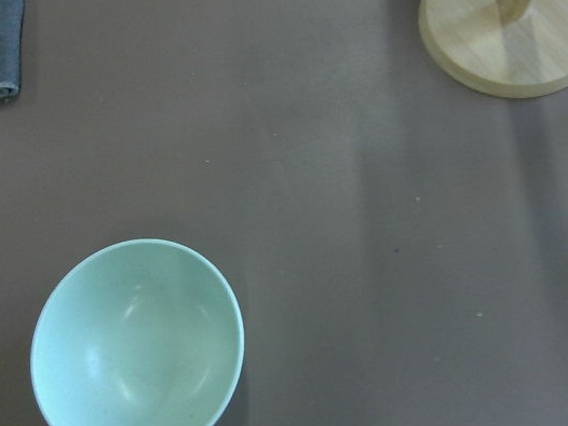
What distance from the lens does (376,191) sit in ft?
1.254

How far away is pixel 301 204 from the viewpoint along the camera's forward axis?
15.22 inches

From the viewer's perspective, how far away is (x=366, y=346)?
1.146 ft

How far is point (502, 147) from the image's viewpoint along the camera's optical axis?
381mm

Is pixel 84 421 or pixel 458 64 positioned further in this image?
pixel 458 64

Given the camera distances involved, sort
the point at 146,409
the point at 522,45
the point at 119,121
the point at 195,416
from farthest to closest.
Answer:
1. the point at 119,121
2. the point at 522,45
3. the point at 146,409
4. the point at 195,416

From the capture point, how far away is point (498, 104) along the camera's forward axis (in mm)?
392

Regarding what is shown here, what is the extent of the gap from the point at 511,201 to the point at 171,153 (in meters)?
0.269

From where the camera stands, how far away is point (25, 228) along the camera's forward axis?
0.409 meters

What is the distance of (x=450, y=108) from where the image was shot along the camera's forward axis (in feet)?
1.297

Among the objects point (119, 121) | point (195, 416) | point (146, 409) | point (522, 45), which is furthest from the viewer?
point (119, 121)

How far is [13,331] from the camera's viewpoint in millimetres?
386

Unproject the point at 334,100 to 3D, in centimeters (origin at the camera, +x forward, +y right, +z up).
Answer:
(41.0, 4.2, 9.3)

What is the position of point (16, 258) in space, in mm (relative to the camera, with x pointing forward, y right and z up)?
(402, -211, -36)

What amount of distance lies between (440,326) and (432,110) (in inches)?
6.68

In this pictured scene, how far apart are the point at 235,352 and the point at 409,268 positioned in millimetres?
138

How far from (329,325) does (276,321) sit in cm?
3.8

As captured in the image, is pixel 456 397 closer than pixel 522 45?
Yes

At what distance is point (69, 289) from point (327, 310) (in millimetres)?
176

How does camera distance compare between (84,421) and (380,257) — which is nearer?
(84,421)

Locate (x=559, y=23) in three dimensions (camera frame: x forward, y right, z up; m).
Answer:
(0.394, 0.224, 0.155)

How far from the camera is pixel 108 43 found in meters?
0.454

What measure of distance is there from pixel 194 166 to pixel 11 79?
0.186m
